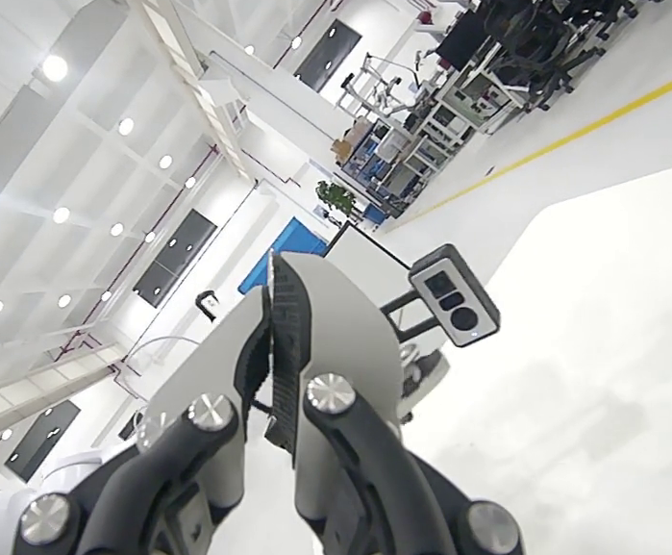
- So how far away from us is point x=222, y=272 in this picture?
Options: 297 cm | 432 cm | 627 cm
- 627 cm
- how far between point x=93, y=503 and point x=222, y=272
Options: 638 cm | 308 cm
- 638 cm
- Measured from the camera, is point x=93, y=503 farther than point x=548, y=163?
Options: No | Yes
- No
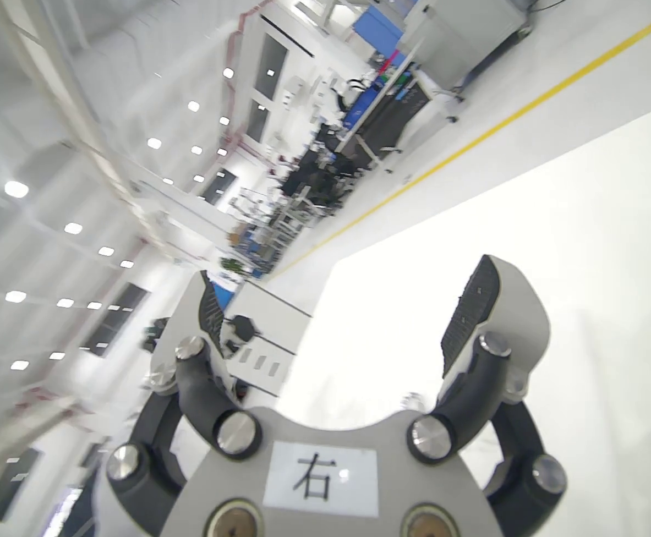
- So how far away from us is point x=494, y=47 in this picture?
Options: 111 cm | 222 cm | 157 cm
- 222 cm
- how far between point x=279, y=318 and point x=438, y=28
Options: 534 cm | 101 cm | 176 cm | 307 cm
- 307 cm
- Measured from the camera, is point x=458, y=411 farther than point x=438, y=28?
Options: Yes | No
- No
